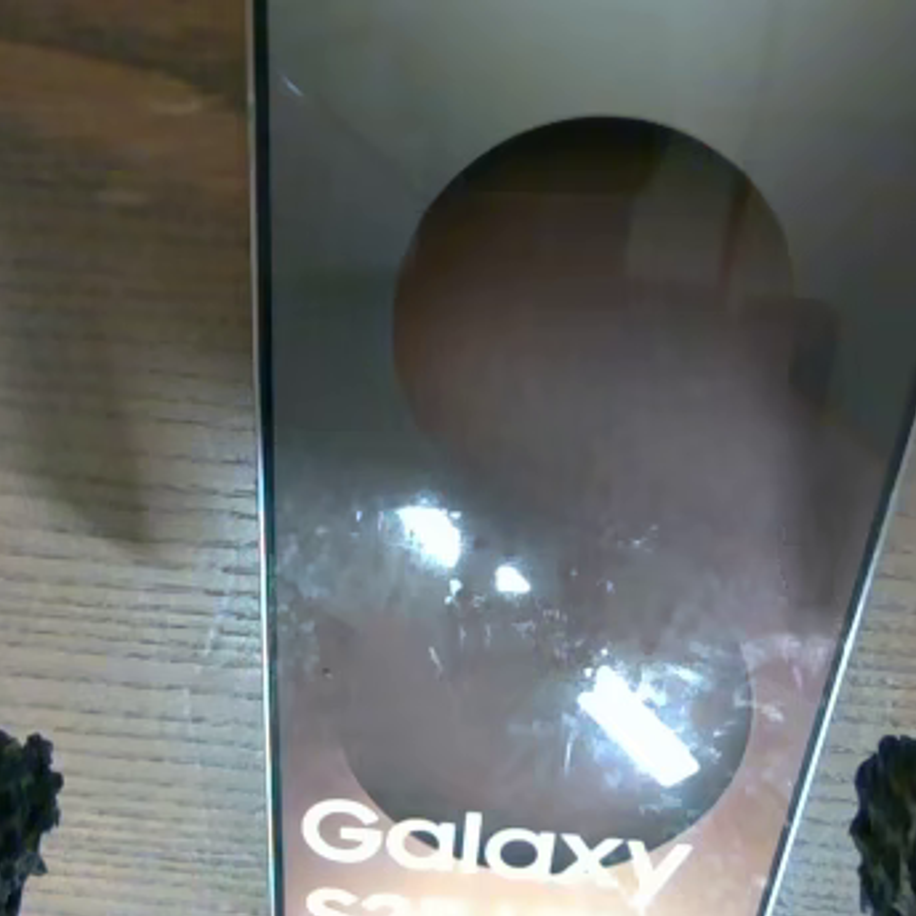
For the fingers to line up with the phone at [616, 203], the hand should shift 2.0cm to the right.
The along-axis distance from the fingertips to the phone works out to 3.4cm.
